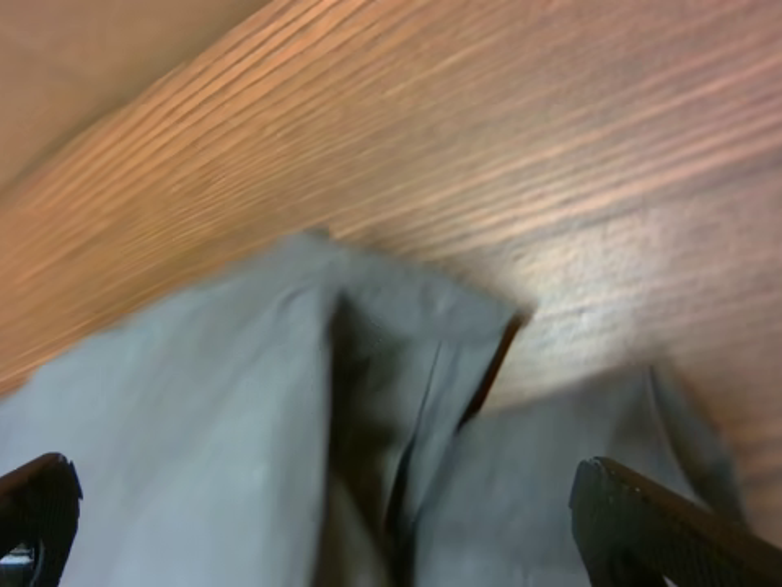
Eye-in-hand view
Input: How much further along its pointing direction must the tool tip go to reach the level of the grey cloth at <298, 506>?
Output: Around 4 centimetres
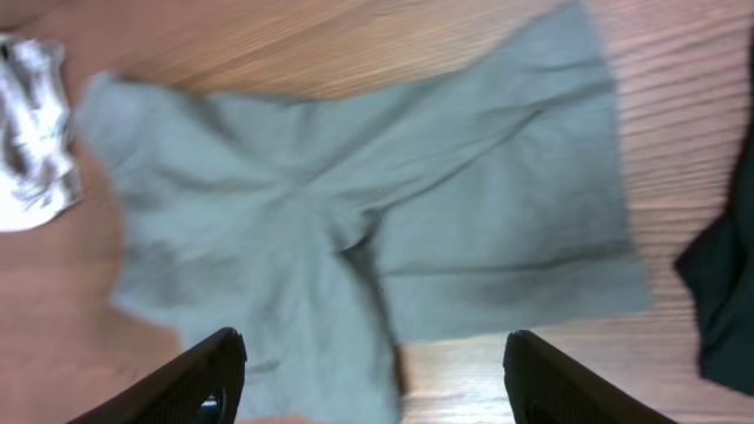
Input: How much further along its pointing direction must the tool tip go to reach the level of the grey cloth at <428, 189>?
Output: Around 26 centimetres
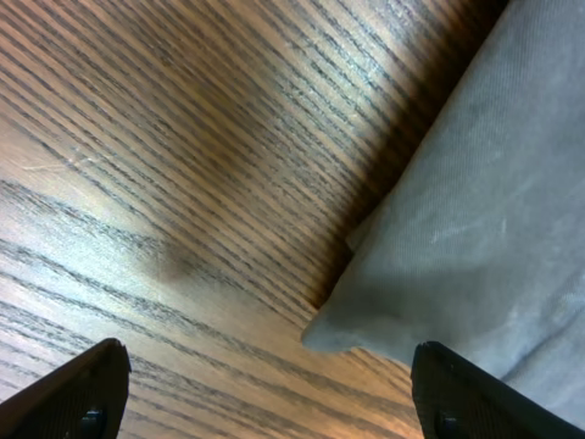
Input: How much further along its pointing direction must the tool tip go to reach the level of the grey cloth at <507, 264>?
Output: Around 3 centimetres
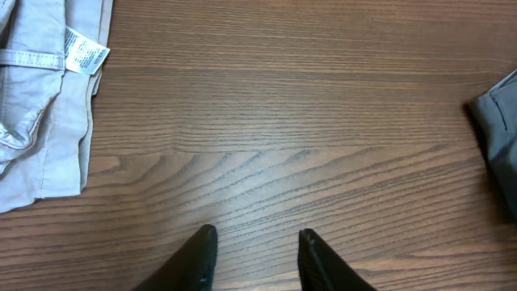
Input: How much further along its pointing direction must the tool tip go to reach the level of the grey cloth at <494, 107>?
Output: Around 24 centimetres
